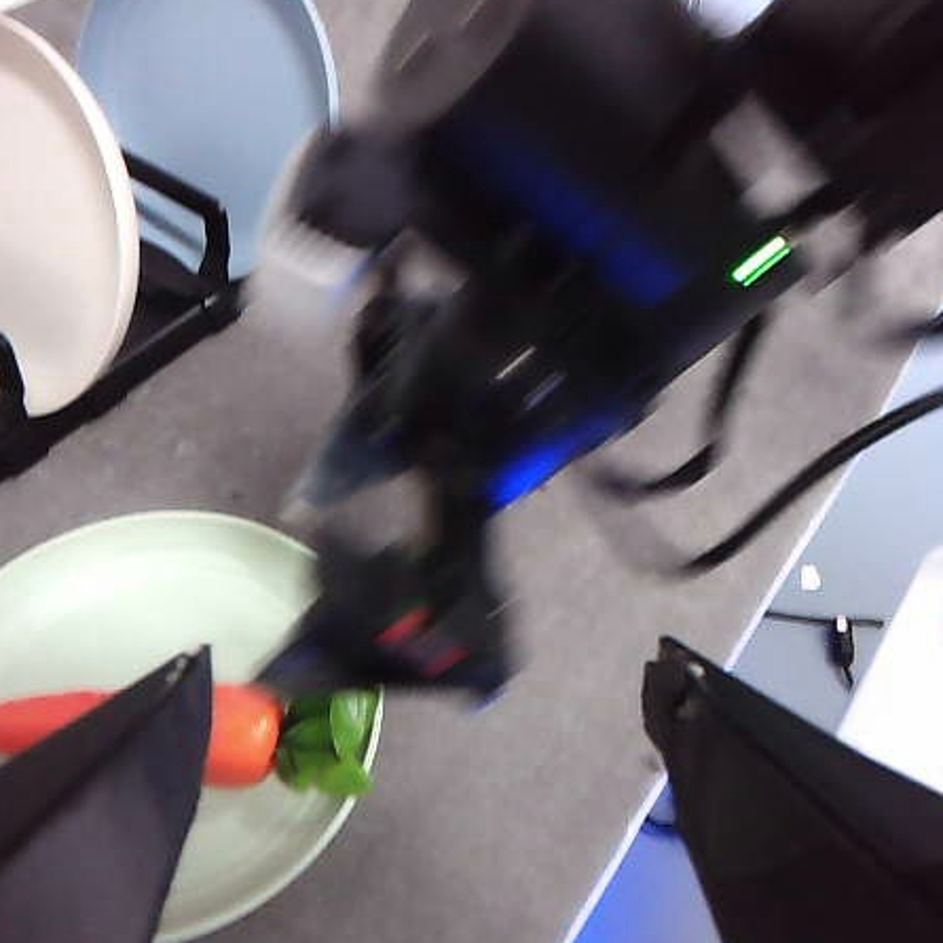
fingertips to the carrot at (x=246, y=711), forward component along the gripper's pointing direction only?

222 mm

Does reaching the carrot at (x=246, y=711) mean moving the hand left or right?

left

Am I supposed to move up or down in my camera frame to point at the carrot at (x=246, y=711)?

down

